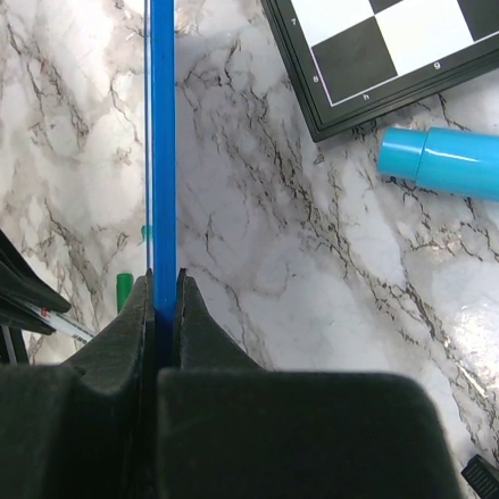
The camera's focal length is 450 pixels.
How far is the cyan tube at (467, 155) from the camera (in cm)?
22.1
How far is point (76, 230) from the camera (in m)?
0.352
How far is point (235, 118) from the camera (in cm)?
29.1
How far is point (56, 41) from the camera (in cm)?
35.1
